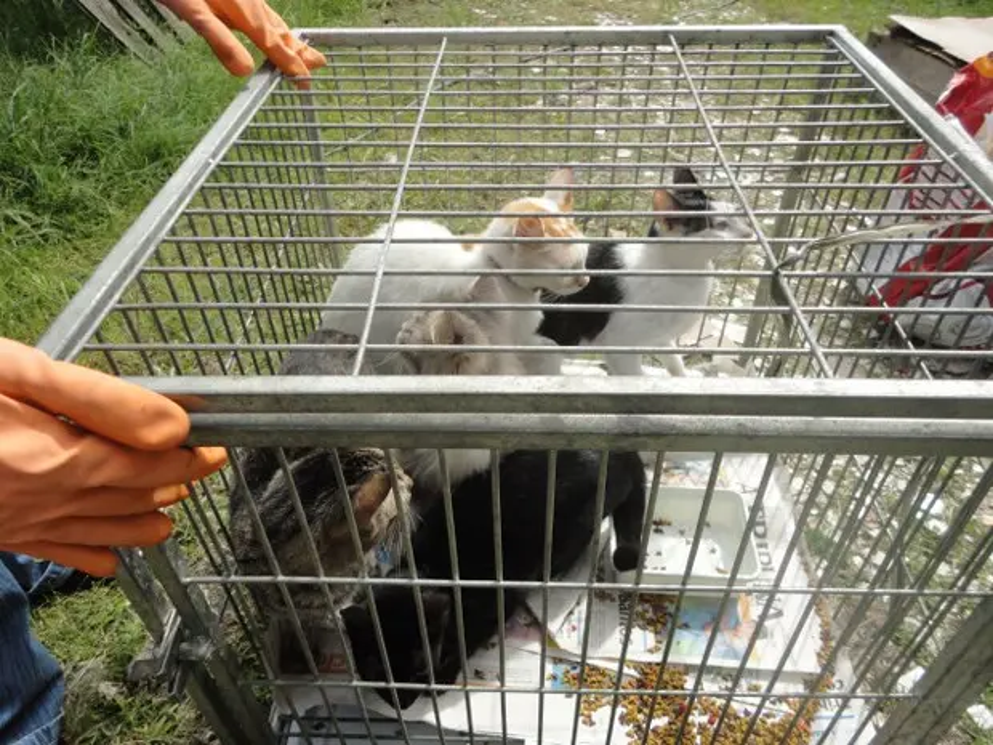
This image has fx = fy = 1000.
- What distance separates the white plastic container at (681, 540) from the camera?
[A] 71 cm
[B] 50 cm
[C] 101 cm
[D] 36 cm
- C
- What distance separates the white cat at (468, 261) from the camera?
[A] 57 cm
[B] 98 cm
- B
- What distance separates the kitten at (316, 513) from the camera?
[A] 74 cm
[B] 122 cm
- A
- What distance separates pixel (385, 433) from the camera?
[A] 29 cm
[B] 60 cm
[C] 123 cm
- B
